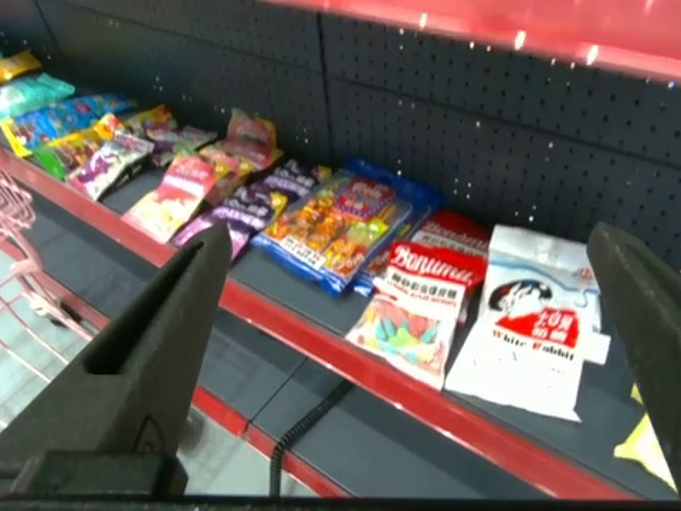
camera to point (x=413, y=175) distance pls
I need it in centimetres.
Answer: About 72.2 cm.
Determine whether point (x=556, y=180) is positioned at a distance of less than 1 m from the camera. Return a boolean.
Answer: True
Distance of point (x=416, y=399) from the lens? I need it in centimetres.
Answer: 51.1 cm from the camera.
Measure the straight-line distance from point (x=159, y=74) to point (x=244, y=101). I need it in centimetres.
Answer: About 23.5 cm apart.
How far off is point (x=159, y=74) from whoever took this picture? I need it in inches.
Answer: 38.1 in.
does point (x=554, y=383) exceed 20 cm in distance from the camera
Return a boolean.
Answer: True
